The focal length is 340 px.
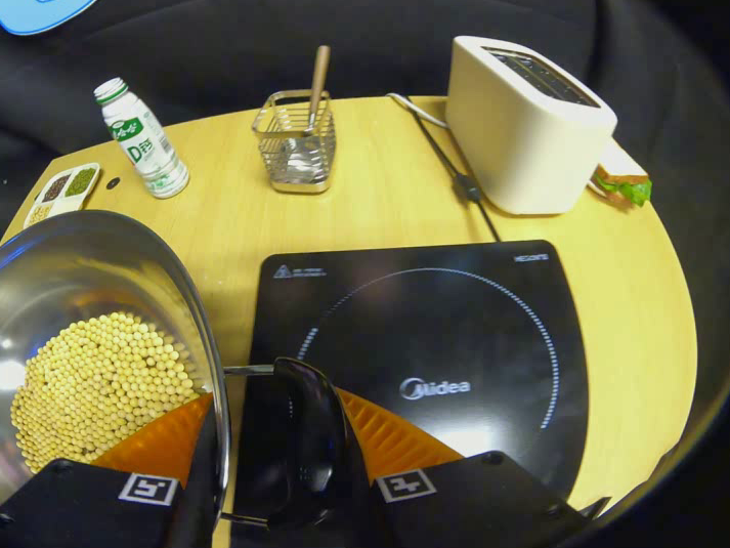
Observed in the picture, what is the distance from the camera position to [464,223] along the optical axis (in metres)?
0.360

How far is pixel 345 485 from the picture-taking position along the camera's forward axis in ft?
0.248

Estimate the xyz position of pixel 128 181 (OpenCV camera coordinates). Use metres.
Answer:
(-0.384, -0.175, 0.423)

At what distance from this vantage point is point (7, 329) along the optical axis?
0.140m

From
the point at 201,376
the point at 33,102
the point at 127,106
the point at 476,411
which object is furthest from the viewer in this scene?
the point at 33,102

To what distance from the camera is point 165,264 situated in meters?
0.133

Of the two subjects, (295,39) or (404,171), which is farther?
(295,39)

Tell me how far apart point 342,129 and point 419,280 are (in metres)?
0.327

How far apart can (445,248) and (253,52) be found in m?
0.551

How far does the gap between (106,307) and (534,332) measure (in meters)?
0.327

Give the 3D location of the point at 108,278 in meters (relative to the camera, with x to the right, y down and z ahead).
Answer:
(-0.166, 0.006, 0.168)

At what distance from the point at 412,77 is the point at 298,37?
25.0 centimetres

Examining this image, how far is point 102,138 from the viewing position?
520mm

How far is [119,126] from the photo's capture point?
267 millimetres

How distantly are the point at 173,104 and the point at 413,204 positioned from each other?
0.566 metres

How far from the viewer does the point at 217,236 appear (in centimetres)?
36.0

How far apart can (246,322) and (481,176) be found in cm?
32.3

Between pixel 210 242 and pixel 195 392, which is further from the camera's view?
pixel 210 242

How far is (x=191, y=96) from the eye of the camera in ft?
1.715

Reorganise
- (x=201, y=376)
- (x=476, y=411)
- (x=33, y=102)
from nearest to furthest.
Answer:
1. (x=201, y=376)
2. (x=476, y=411)
3. (x=33, y=102)

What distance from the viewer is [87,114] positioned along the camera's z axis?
44.9 cm

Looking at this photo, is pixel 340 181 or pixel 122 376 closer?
pixel 122 376

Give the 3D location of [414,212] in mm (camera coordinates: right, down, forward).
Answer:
(59, -78, 372)
